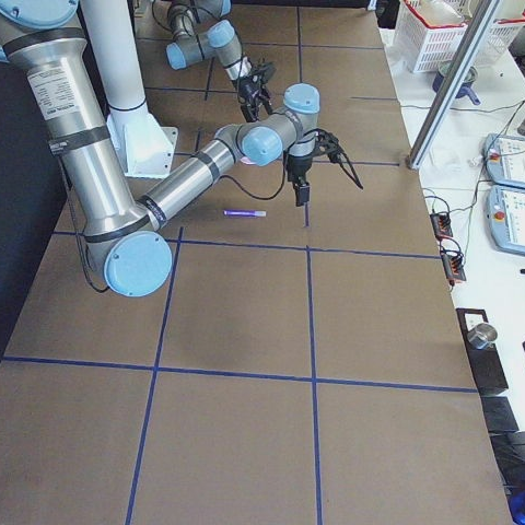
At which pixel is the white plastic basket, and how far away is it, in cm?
(505, 23), 180.6 cm
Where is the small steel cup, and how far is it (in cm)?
(481, 335), 108.4 cm
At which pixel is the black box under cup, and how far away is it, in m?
(487, 365), 1.066 m
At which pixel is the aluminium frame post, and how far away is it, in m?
(451, 35), 1.795 m
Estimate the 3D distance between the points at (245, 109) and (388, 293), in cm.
70.1
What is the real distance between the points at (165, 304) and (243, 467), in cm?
45.7
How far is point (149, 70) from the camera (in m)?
1.800
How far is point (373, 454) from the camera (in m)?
0.910
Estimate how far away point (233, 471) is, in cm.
88.9
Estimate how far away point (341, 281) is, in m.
1.175
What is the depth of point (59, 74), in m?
0.577
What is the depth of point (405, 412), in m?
0.961
